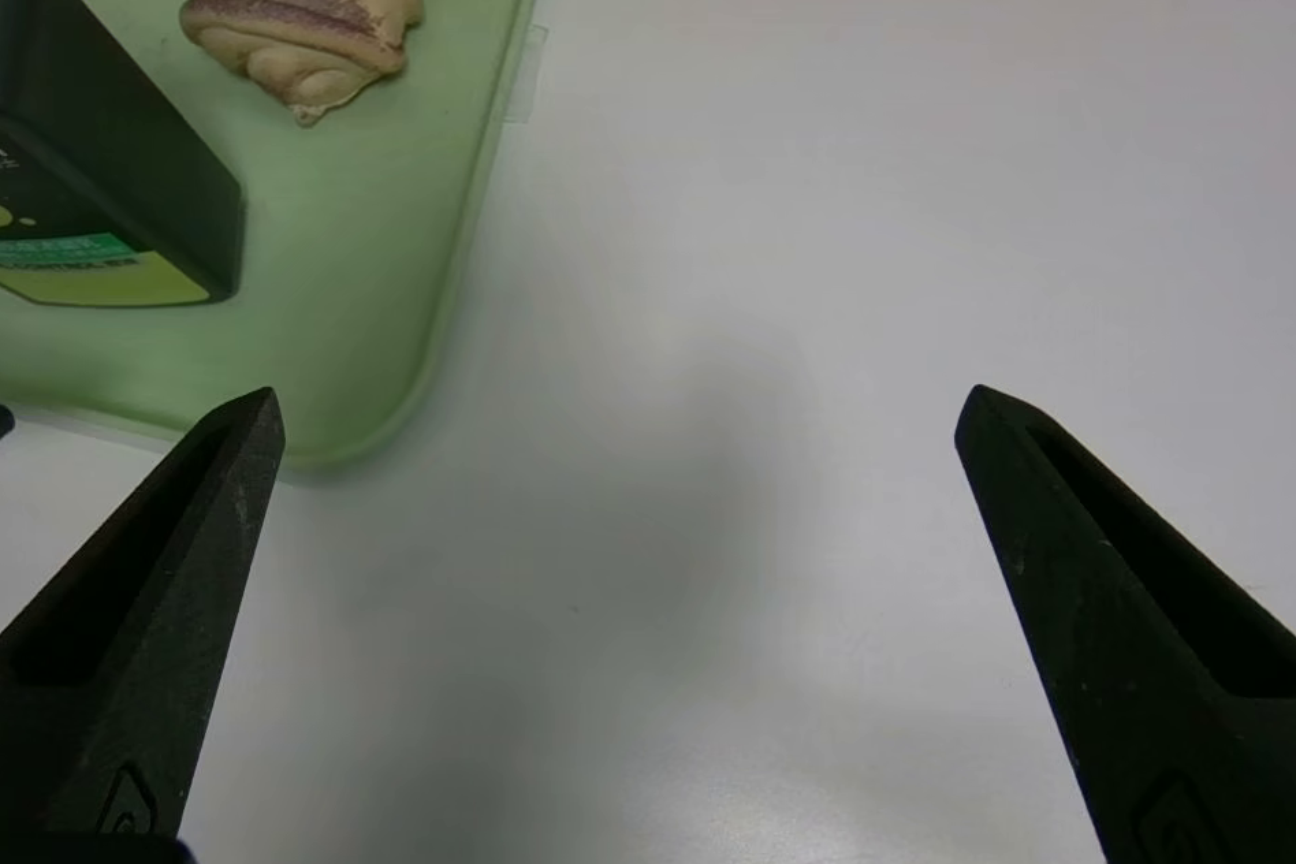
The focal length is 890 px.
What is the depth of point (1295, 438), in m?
0.22
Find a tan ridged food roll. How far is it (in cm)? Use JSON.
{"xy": [298, 19], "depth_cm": 21.8}
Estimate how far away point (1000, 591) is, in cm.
21.5
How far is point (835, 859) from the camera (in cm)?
20.7
